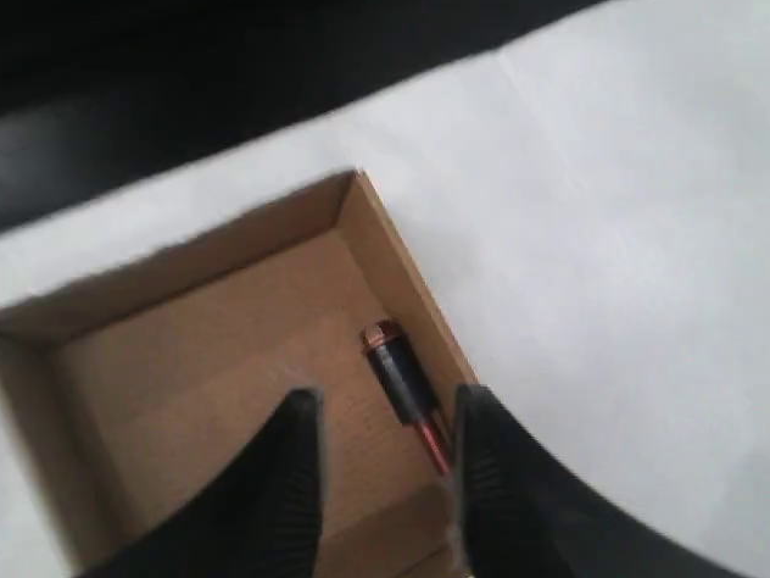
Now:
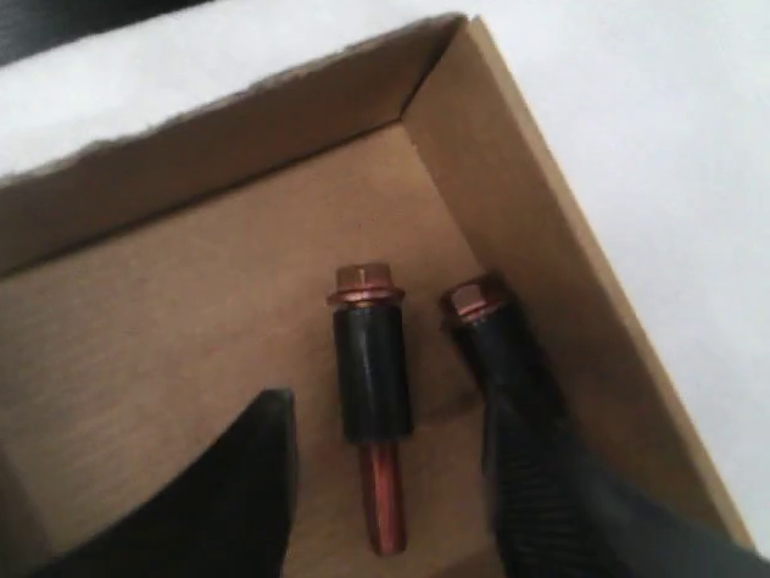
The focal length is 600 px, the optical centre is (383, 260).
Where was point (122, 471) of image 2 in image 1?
[167, 445]
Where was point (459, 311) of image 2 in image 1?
[369, 341]
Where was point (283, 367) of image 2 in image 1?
[265, 381]
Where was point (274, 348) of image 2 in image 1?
[260, 369]
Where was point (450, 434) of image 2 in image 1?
[373, 422]
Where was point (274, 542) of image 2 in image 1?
on the gripper
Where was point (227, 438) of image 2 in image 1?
on the gripper
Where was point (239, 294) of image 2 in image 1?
[238, 336]
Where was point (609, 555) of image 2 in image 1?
on the gripper
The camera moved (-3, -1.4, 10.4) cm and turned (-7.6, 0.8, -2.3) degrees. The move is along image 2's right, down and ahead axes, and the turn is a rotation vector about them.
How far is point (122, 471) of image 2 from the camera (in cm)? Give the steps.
Match in image 1: (167, 445)
Lens distortion: small
Without the rotation = (167, 445) rotated by (7.6, -0.8, 2.3) degrees = (159, 353)
Disparity in y = 353 − 471 = -118 px
Pixels from centre = 353 − 260 = 93 px
Depth = (focal length × move down − pixels from centre × move ahead) ÷ disparity = (600 × (-1.4) − 93 × 10.4) ÷ (-118) = (-840 − 967.2) ÷ (-118) = -1807.2 ÷ (-118) = 15.3 cm
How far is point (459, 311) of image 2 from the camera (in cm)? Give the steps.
Match in image 1: (369, 341)
Lens distortion: small
Without the rotation = (369, 341) rotated by (7.6, -0.8, 2.3) degrees = (359, 260)
Disparity in x = 359 − 459 = -100 px
Pixels from centre = 359 − 383 = -24 px
Depth = (focal length × move right − pixels from centre × move ahead) ÷ disparity = (600 × (-3) − (-24) × 10.4) ÷ (-100) = (-1800 − (-249.6)) ÷ (-100) = -1550.4 ÷ (-100) = 15.5 cm
